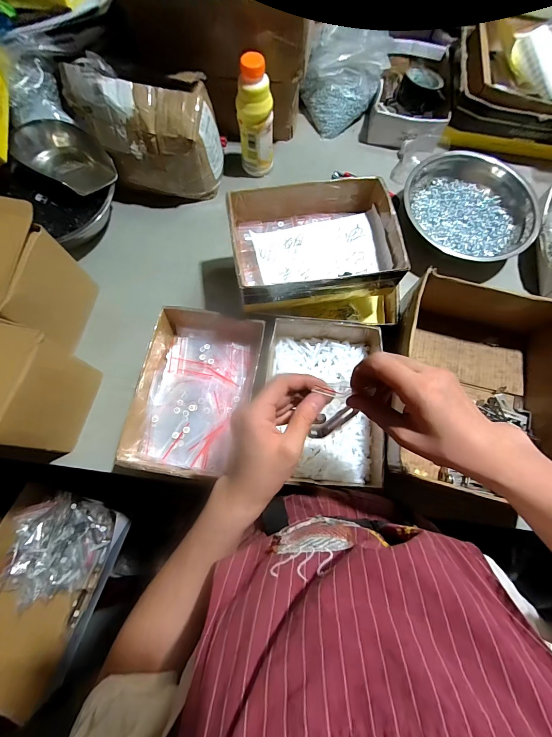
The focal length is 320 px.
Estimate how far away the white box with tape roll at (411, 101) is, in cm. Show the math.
Opposite edges: (397, 38), (397, 150)
Actual size ≈ 25.4 cm
Size in the image = 150 − 38 = 112 px
Distance = focal length × actual size ÷ size in the image = 320 × 25.4 ÷ 112 = 72.6 cm
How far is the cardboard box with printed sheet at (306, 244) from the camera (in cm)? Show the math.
Opposite edges: (233, 254), (400, 230)
Actual size ≈ 27.0 cm
Size in the image = √((400 − 233)² + (254 − 230)²) = 169 px
Distance = focal length × actual size ÷ size in the image = 320 × 27.0 ÷ 169 = 51.1 cm
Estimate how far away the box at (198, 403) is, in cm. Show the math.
Opposite edges: (217, 313), (167, 474)
Actual size ≈ 27.0 cm
Size in the image = √((217 − 167)² + (474 − 313)²) = 169 px
Distance = focal length × actual size ÷ size in the image = 320 × 27.0 ÷ 169 = 51.1 cm
